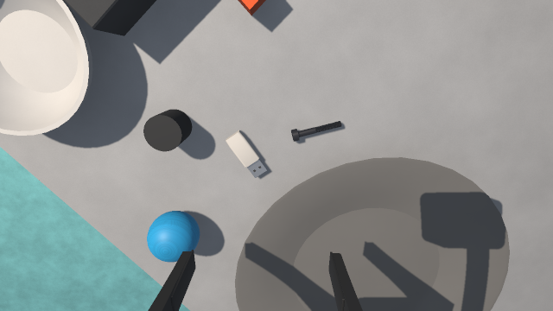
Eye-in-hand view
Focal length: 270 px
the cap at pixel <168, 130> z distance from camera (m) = 0.181
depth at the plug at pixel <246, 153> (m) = 0.208
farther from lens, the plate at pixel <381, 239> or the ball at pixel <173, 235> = plate
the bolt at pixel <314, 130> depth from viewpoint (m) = 0.205
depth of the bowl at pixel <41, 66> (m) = 0.187
